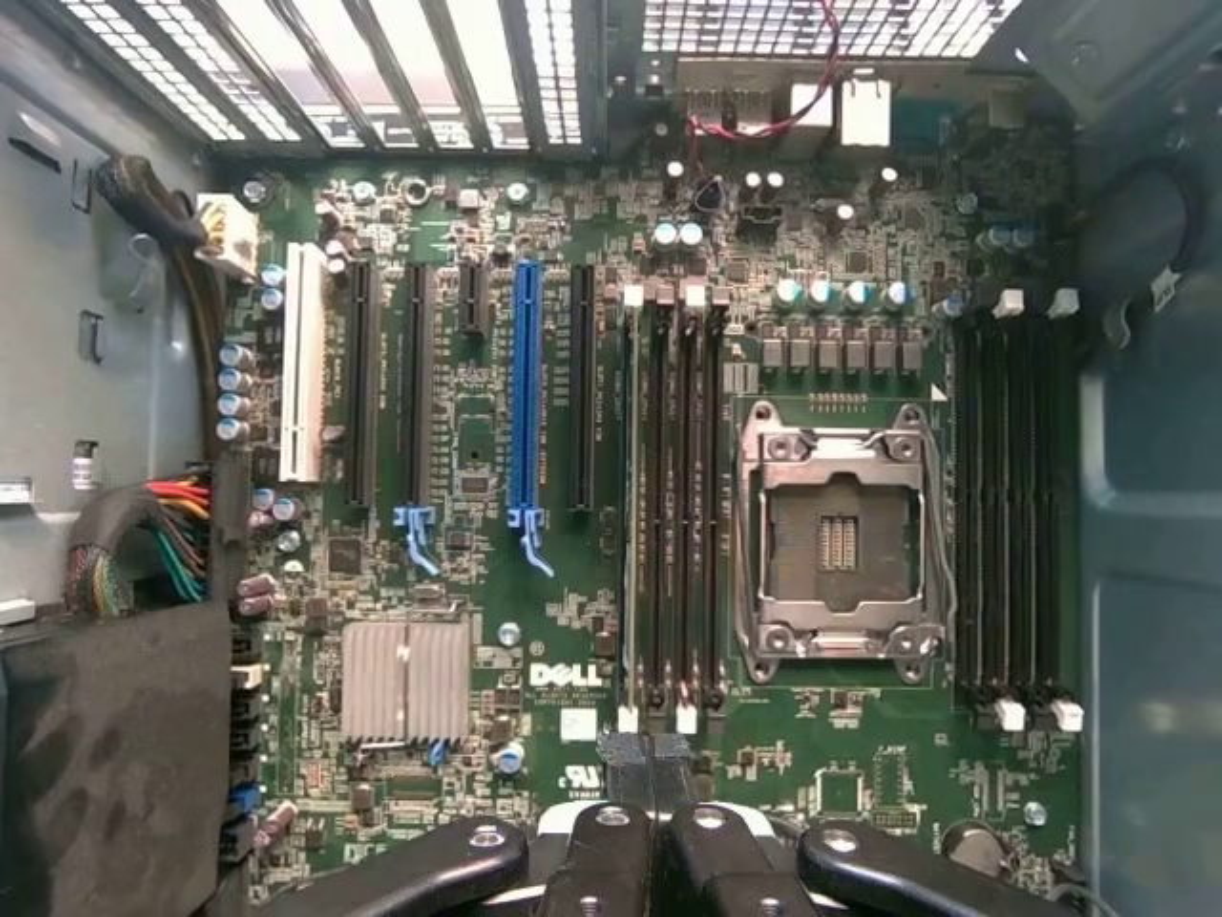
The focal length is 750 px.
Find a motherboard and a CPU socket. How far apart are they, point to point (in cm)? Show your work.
Motherboard: pixel (684, 444), depth ≈ 28.1 cm
CPU socket: pixel (833, 501), depth ≈ 27.8 cm
Gap in the image plane ≈ 5.9 cm
Depth gap = 28.1 - 27.8 = 0.3 cm
Total distance = √(gap in the image plane² + depth gap²) = √(5.9² + 0.3²) = 5.9 cm
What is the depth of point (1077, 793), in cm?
27.8
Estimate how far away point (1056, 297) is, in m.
0.268
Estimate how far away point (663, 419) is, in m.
0.281
